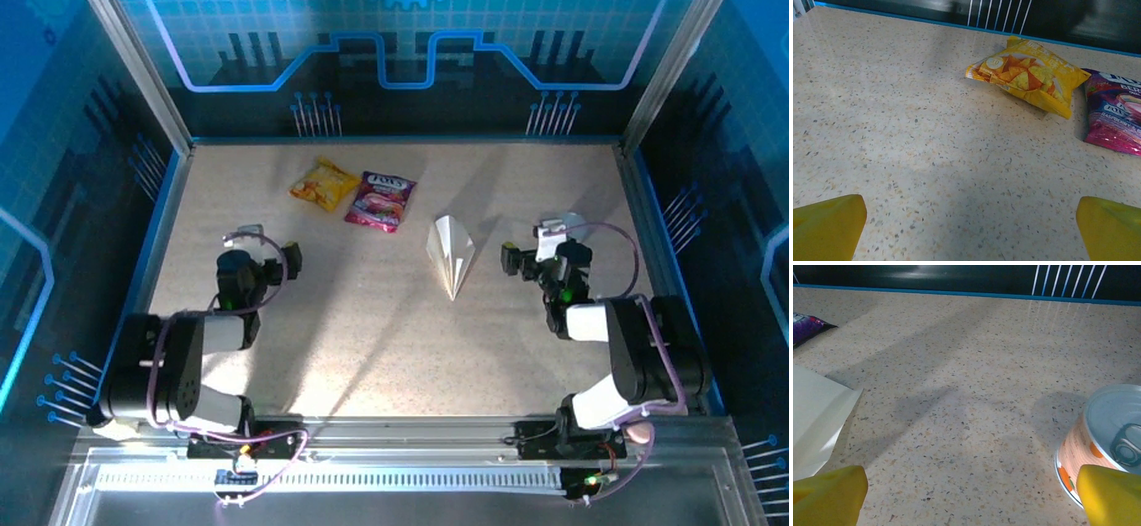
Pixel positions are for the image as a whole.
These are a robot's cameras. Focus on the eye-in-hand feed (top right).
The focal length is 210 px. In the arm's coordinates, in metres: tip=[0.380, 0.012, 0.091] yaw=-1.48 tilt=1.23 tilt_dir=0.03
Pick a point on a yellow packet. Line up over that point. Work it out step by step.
Yellow packet: at (1027, 76)
Spot straight below the gripper: (951, 253)
Offset right in the picture: about 0.072 m
Offset up in the picture: about 0.175 m
Picture right, in the arm's axes = (cos(yaw), sin(yaw)) = (cos(-1.48), sin(-1.48)) = (0.091, -0.996)
Picture up, in the arm's axes = (-sin(yaw), cos(yaw)) = (0.996, 0.091)
Move = offset right * picture right + offset up * picture up = 0.072 * (0.091, -0.996) + 0.175 * (0.996, 0.091) = (0.181, -0.056) m
New position = tip + move = (0.380, 0.012) + (0.181, -0.056) = (0.561, -0.044) m
Distance to move = sqrt(0.181^2 + (-0.056)^2) = 0.189 m
Lined up before the move (within 0.02 m)? 0.189 >= 0.02, so no
